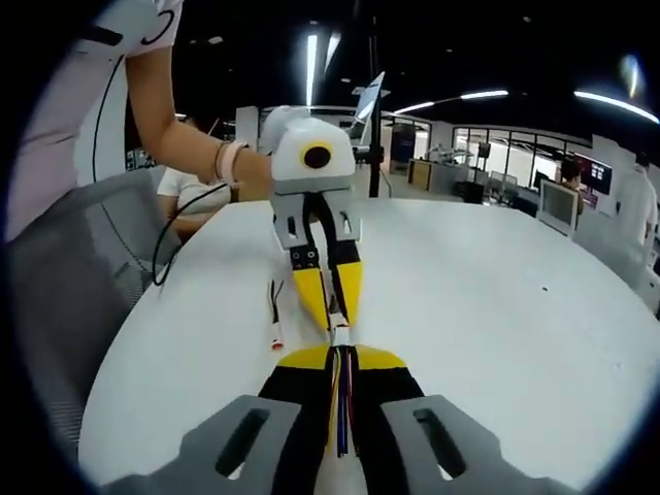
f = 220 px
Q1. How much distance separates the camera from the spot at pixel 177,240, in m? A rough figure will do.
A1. The depth is 0.32m.

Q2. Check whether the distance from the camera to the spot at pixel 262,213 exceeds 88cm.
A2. No

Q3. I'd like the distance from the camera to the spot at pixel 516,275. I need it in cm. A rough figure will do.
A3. Estimated at 27cm.

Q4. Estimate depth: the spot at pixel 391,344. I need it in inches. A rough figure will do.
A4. I'd estimate 7in.

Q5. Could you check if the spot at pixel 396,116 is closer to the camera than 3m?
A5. No

